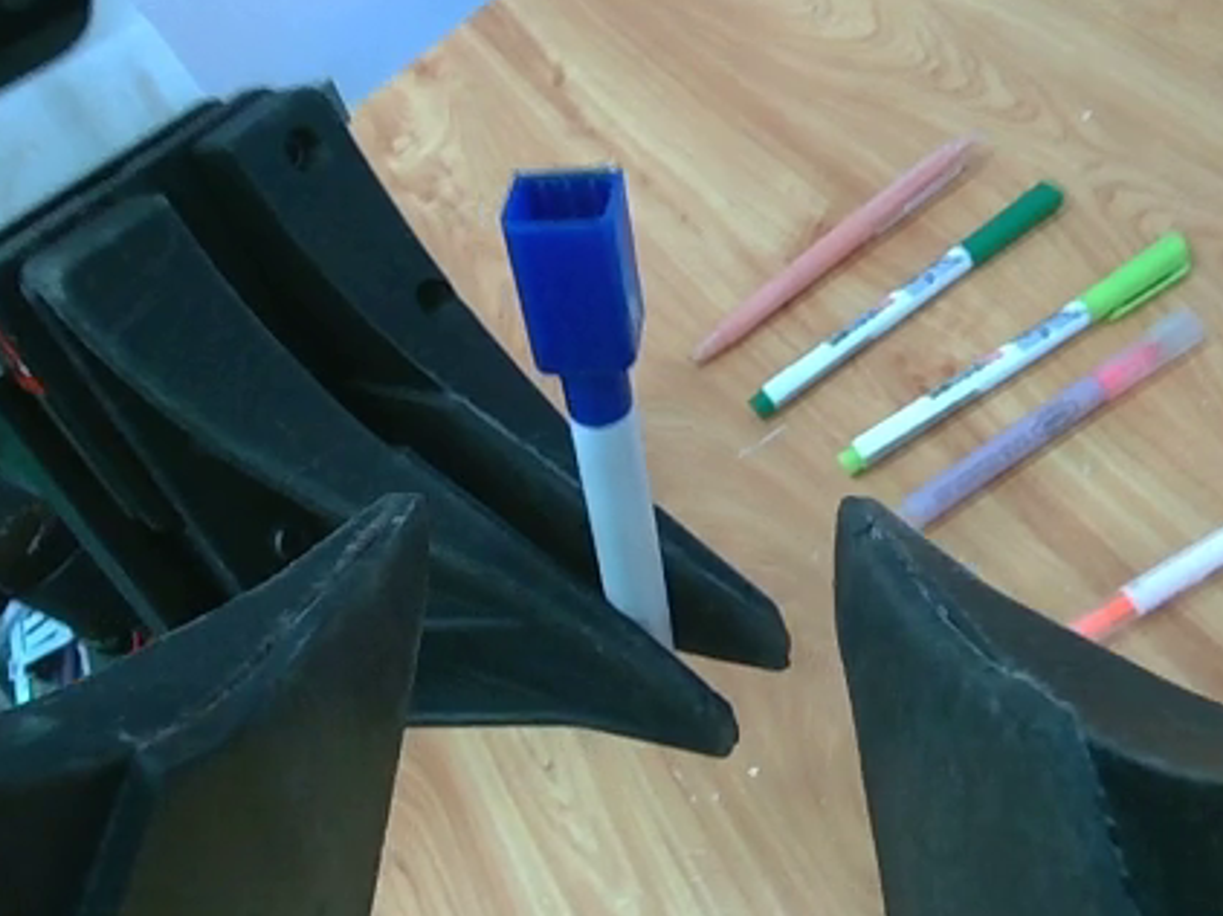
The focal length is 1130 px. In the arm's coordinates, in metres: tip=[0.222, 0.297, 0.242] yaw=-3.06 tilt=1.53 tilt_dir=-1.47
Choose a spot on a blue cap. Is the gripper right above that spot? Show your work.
Blue cap: pixel (566, 215)
Where the gripper would land: (643, 579)
Offset right in the image ≈ 0.013 m, after correcting for the viewing angle (in raw pixels, the point is left of the landing spot)
Offset up in the image ≈ 0.017 m
Image right, in the arm's axes = (cos(yaw), sin(yaw)) = (cos(-3.06), sin(-3.06)) = (-0.997, -0.082)
Image up, in the arm's axes = (-sin(yaw), cos(yaw)) = (0.082, -0.997)
Move = offset right × image right + offset up × image up = 0.013 × (-0.997, -0.082) + 0.017 × (0.082, -0.997) = (-0.012, -0.018) m
Target = tip + move = (0.222, 0.297) + (-0.012, -0.018) = (0.210, 0.279) m
Length of the move = √((-0.012)² + (-0.018)²) = 0.022 m
Lined up (within 0.02 m)? 0.022 ≥ 0.02, so no
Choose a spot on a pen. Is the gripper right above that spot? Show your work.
Pen: pixel (1041, 201)
Where the gripper would land: (643, 579)
Offset right in the image ≈ 0.084 m
Offset up in the image ≈ 0.232 m
Image right, in the arm's axes = (cos(yaw), sin(yaw)) = (cos(-3.06), sin(-3.06)) = (-0.997, -0.082)
Image up, in the arm's axes = (-sin(yaw), cos(yaw)) = (0.082, -0.997)
Move = offset right × image right + offset up × image up = 0.084 × (-0.997, -0.082) + 0.232 × (0.082, -0.997) = (-0.065, -0.238) m
Target = tip + move = (0.222, 0.297) + (-0.065, -0.238) = (0.157, 0.059) m
Length of the move = √((-0.065)² + (-0.238)²) = 0.247 m
Lined up (within 0.02 m)? 0.247 ≥ 0.02, so no
